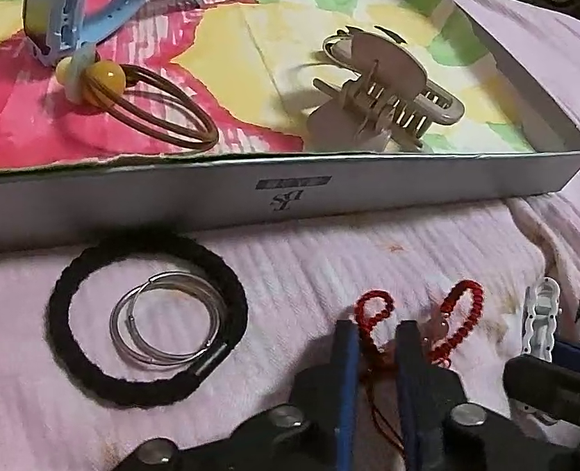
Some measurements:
> For this image, determine the depth of the spot at pixel <566, 233>. (in m)
Roughly 0.183 metres
> What's the distance to the spot at pixel <421, 355> from the camera position, in m?
Roughly 0.098 metres
> Looking at this photo, what's the depth of the spot at pixel <449, 87>, in m?
Roughly 0.242 metres
> Distance of the spot at pixel <231, 288> from camera < 0.06 metres?
No
> Could you tell me how far apart the spot at pixel <231, 288> and the spot at pixel <421, 355> really are, in m?
Roughly 0.054 metres
